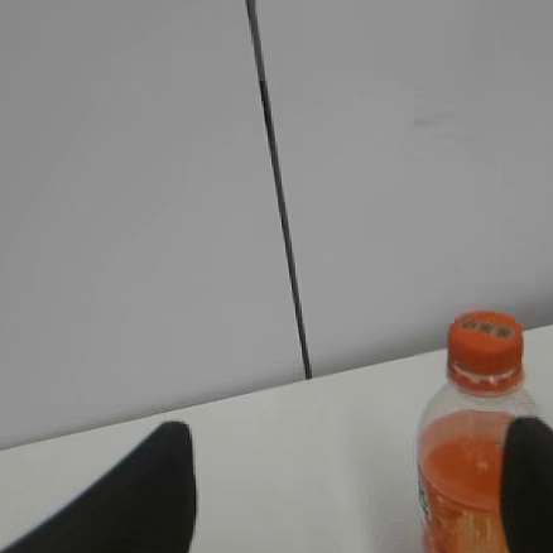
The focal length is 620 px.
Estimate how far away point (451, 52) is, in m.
0.486
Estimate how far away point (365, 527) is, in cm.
42.8
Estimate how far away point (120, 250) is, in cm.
49.3
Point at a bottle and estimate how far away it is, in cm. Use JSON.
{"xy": [466, 419], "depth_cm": 25.7}
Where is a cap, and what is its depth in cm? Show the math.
Position in the image: (486, 340)
Endpoints: (448, 351), (522, 351)
Span in pixels = 522 − 448 = 74 px
Real span ≈ 2.8 cm
Distance from the camera = focal length × real span / span in pixels = 620 × 2.8 / 74 = 23.5 cm
